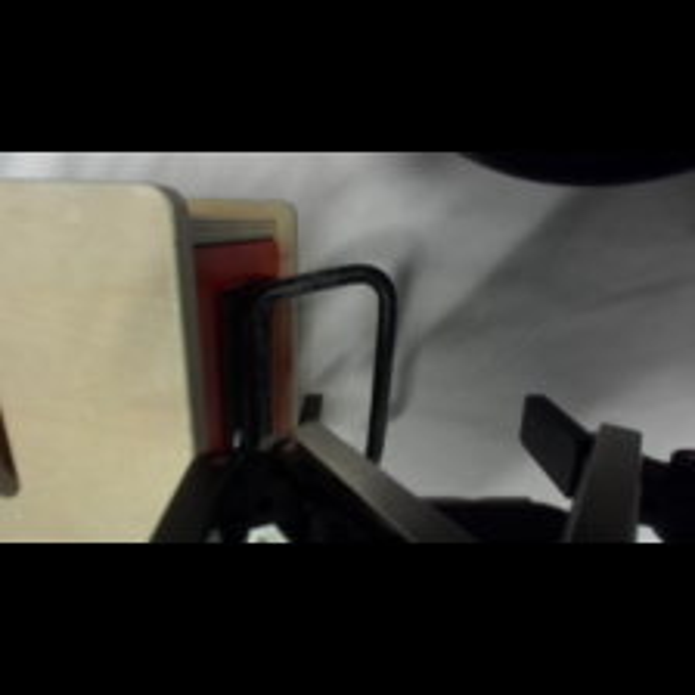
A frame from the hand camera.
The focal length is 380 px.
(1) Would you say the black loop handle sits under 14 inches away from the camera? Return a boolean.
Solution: true
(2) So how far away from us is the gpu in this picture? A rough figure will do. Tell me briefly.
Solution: The camera can't see the gpu from here.
